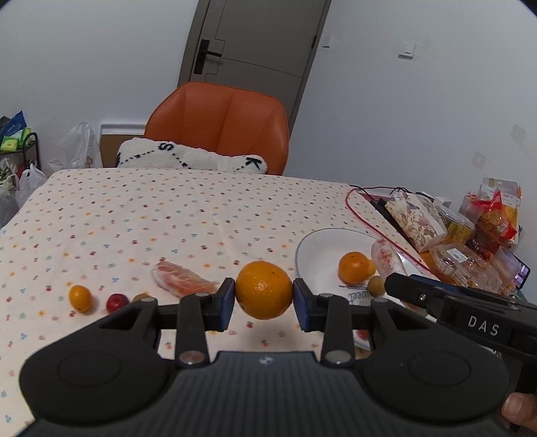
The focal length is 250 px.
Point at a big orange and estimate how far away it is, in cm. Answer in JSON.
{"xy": [263, 290], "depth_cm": 14.2}
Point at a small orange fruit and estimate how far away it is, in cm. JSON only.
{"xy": [80, 297], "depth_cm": 17.6}
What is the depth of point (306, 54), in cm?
147.9
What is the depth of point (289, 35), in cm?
135.3
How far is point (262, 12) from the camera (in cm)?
119.6
